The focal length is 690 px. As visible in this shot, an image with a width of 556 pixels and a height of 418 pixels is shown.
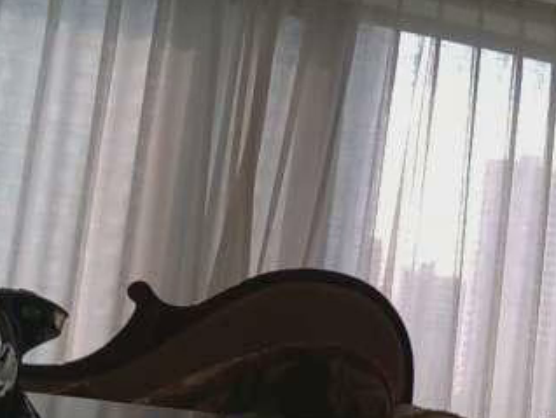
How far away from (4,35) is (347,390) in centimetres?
186.8

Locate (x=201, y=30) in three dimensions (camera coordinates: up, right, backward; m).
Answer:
(0.680, -0.284, -2.747)

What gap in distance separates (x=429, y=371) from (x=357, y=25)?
142.8 centimetres

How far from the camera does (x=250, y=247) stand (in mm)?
2622

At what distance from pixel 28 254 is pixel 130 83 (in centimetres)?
73.3

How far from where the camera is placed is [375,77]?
9.231ft

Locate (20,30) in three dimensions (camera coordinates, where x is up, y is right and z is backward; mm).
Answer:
(645, -934, -2672)

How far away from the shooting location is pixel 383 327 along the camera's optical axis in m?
1.97

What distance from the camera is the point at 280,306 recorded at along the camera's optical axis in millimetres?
1940

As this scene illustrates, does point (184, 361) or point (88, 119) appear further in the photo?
point (88, 119)

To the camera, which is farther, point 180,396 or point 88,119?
point 88,119

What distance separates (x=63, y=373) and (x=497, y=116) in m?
1.97

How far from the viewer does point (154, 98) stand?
268.3 cm

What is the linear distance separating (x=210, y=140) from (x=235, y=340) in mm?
1014

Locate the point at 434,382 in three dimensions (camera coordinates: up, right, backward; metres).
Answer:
(-0.688, 0.622, -2.633)

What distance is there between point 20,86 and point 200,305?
1.20m

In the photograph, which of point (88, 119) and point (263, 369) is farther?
point (88, 119)

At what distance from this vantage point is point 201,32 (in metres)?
2.75

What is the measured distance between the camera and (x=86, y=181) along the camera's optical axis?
2608 mm

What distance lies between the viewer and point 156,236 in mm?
2601

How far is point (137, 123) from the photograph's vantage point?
266.3 cm
